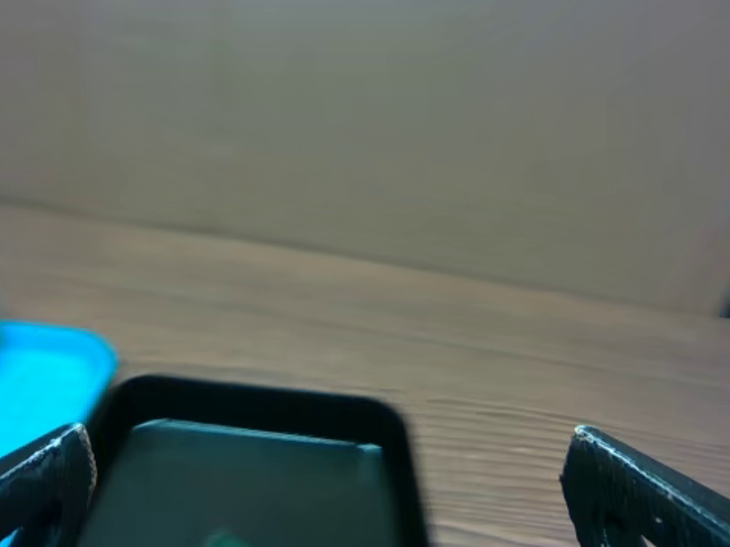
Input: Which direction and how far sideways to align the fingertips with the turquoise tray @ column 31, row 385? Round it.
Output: 21 cm left
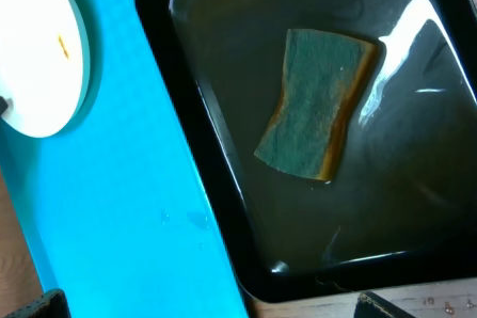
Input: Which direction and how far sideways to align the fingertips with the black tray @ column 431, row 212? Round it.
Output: 14 cm right
